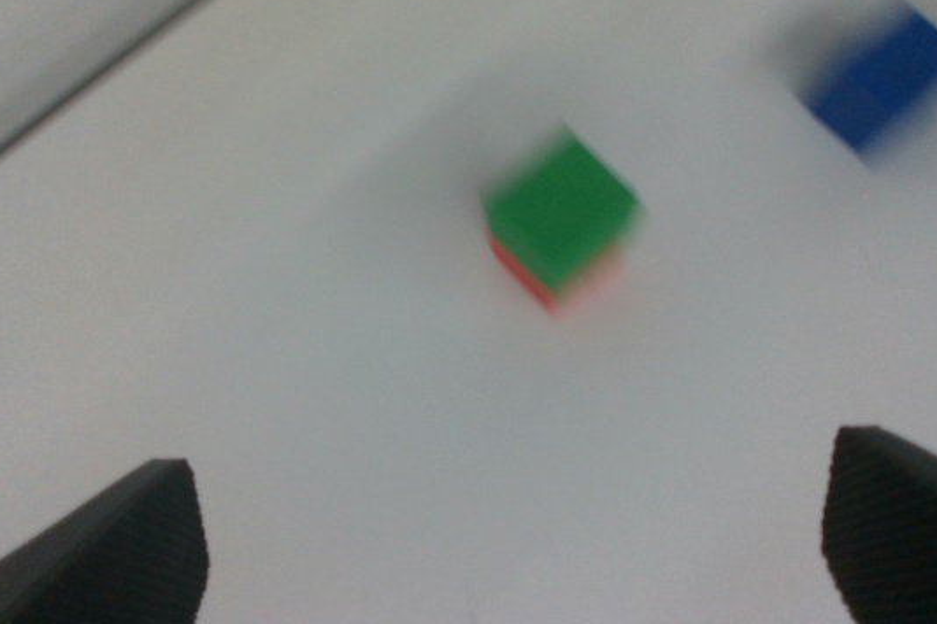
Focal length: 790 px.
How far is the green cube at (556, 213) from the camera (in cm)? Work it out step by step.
Physical size ≈ 6.0 cm
Edge pixels: (513, 255), (607, 166)
Size in the image = √((607 − 513)² + (255 − 166)²) = 129 px
Depth = focal length × physical size ÷ size in the image = 790 × 6.0 ÷ 129 = 36.7 cm
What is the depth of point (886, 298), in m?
0.415
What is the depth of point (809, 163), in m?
0.435
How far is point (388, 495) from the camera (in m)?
0.415
